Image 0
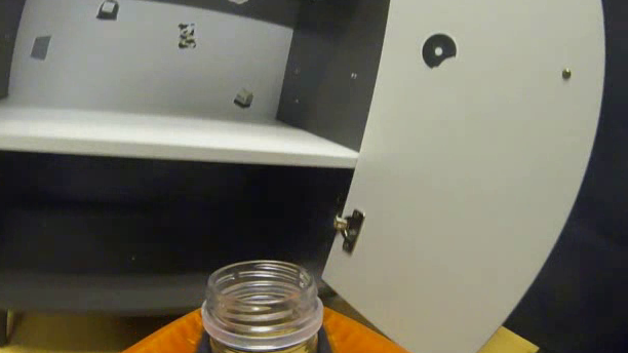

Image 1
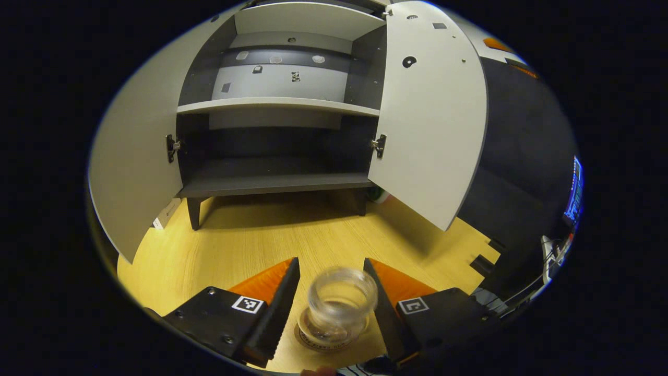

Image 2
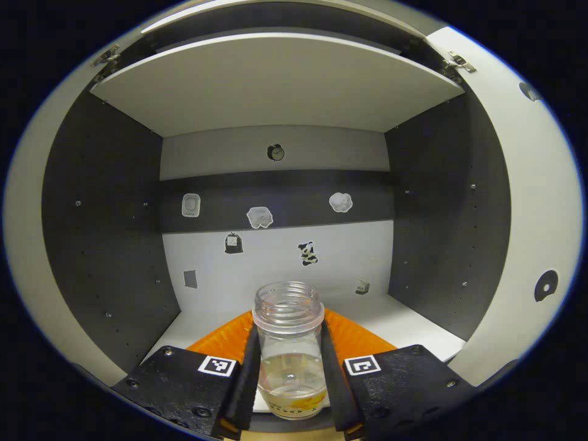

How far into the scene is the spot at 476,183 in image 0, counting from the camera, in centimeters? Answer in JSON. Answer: {"result_cm": 26.7}
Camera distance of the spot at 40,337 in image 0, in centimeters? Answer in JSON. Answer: {"result_cm": 26.5}
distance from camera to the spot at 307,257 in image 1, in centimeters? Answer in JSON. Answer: {"result_cm": 30.0}
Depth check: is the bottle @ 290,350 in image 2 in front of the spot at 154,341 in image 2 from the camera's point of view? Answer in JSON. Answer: {"result": true}
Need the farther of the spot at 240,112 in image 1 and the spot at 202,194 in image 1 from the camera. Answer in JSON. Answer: {"result": "spot at 240,112 in image 1"}
